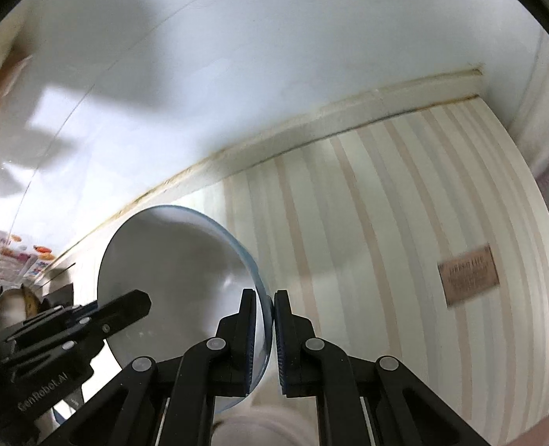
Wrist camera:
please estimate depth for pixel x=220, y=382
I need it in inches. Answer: 2.4 inches
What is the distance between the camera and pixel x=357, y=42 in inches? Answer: 7.7 inches
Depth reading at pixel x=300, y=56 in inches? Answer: 8.3 inches
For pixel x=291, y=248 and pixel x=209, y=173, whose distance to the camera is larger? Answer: Pixel x=209, y=173
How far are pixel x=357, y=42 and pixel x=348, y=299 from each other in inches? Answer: 11.1 inches
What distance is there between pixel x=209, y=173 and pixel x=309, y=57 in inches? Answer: 8.6 inches
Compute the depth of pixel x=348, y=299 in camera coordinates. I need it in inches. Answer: 9.7 inches
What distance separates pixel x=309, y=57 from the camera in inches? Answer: 8.4 inches
